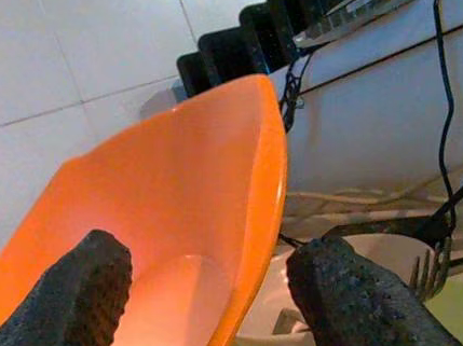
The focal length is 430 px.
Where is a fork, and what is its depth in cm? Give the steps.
Location: (426, 282)
Edge pixels: (416, 262), (448, 274)
Apparent size = sqrt((448 - 416)^2 + (274 - 262)^2) = 34 px
Physical size ≈ 1.7 cm
Depth = focal length * physical size / apparent size = 430 * 1.7 / 34 = 21.5 cm
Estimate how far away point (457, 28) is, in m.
0.358
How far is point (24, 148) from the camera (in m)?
0.711
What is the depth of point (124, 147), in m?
0.236
